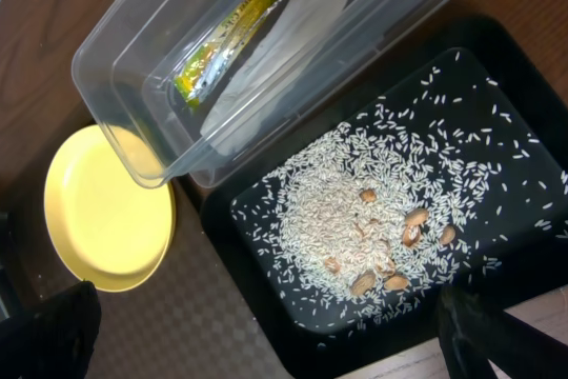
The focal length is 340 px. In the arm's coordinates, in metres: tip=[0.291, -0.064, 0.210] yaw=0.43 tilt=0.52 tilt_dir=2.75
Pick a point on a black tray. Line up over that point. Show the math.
Black tray: at (535, 270)
Where the gripper would land: (353, 215)
Gap right in the image ≈ 0.132 m
Gap up in the image ≈ -0.033 m
Image right, in the arm's axes = (cos(yaw), sin(yaw)) = (cos(0.43), sin(0.43)) = (0.909, 0.417)
Image up, in the arm's axes = (-sin(yaw), cos(yaw)) = (-0.417, 0.909)
Move = gap right × image right + gap up × image up = 0.132 × (0.909, 0.417) + (-0.033) × (-0.417, 0.909) = (0.134, 0.025) m
Goal = tip + move = (0.291, -0.064) + (0.134, 0.025) = (0.425, -0.039) m
Distance to move = √(0.134² + 0.025²) = 0.136 m
Lined up before the move (within 0.02 m)? 0.136 ≥ 0.02, so no
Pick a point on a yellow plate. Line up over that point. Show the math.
Yellow plate: at (110, 217)
Where the gripper would land: (353, 215)
Gap right in the image ≈ -0.274 m
Gap up in the image ≈ -0.019 m
Image right, in the arm's axes = (cos(yaw), sin(yaw)) = (cos(0.43), sin(0.43)) = (0.909, 0.417)
Image up, in the arm's axes = (-sin(yaw), cos(yaw)) = (-0.417, 0.909)
Move = gap right × image right + gap up × image up = -0.274 × (0.909, 0.417) + (-0.019) × (-0.417, 0.909) = (-0.241, -0.132) m
Goal = tip + move = (0.291, -0.064) + (-0.241, -0.132) = (0.050, -0.196) m
Distance to move = √((-0.241)² + (-0.132)²) = 0.275 m
Lined up before the move (within 0.02 m)? 0.275 ≥ 0.02, so no
